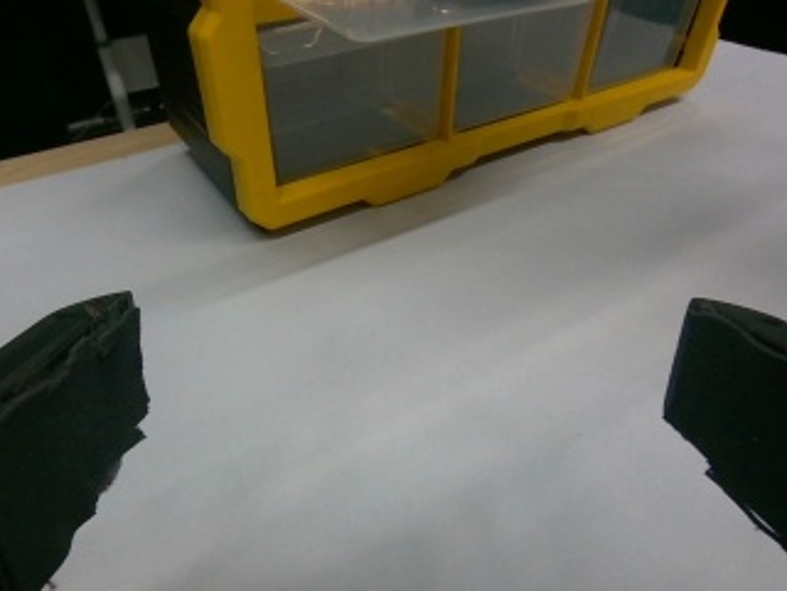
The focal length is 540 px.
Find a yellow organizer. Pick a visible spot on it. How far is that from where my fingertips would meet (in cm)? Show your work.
Where the fingertips would meet: pixel (399, 331), depth ≈ 11.4 cm
Yellow organizer: pixel (330, 119), depth ≈ 28.5 cm
Forward = object depth - fingertip depth = 28.5 - 11.4 = 17.1 cm
Right of the fingertips ≈ -2.2 cm
Down from the fingertips ≈ -10.2 cm
Distance = √(forward² + right² + down²) = √(17.1² + (-2.2)² + (-10.2)²) = 20.0 cm
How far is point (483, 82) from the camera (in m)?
0.328
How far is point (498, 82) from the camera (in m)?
0.334
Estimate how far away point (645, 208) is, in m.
0.315
